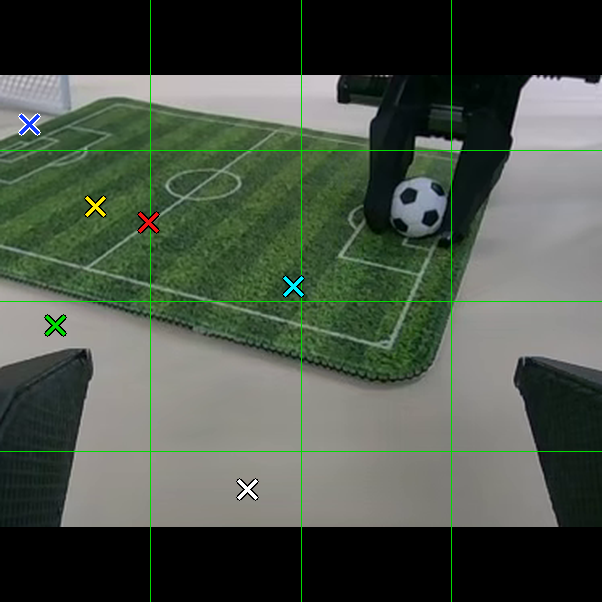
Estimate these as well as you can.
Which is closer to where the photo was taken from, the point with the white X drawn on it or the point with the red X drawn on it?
The point with the white X drawn on it is the nearer one.
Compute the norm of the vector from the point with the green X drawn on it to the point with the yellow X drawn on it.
Looks like 0.083 meters.
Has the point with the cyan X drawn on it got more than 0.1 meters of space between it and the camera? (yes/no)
Yes.
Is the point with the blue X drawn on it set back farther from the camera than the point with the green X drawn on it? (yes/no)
Yes.
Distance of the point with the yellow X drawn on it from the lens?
About 0.262 meters.
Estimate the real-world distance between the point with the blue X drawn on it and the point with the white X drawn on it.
Close to 0.292 meters.
